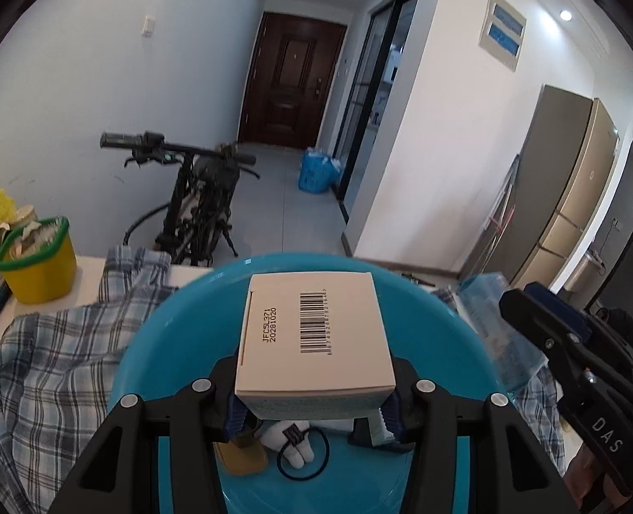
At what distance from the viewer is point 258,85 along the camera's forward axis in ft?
10.14

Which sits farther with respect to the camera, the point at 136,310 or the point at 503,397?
the point at 136,310

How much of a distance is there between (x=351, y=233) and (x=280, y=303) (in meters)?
1.71

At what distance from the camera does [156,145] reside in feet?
1.48

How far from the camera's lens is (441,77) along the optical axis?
100.6 centimetres

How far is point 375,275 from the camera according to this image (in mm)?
286

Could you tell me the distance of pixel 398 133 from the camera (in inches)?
48.10

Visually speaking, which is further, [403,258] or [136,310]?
[403,258]

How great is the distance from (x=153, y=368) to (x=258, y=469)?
12.4 cm

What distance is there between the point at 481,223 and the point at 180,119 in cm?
218.7

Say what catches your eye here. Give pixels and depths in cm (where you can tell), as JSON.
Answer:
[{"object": "black bicycle", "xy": [196, 204]}, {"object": "beige rectangular cardboard box", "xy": [314, 342], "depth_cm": 8.1}, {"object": "round turquoise plastic basin", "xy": [440, 342], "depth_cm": 25.4}, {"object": "blue-and-white checked cloth", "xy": [41, 384]}, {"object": "black elastic ring", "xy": [303, 456]}]

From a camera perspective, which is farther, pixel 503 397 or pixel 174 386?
pixel 174 386

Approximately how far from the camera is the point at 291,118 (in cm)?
347.9

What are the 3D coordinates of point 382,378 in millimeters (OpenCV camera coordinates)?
(21, 38, 73)

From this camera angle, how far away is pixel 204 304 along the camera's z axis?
0.676ft

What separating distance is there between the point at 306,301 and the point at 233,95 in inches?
129.88

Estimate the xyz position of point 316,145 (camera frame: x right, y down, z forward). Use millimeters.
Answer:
(3, -1730, 3749)

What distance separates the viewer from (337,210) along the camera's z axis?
2366mm
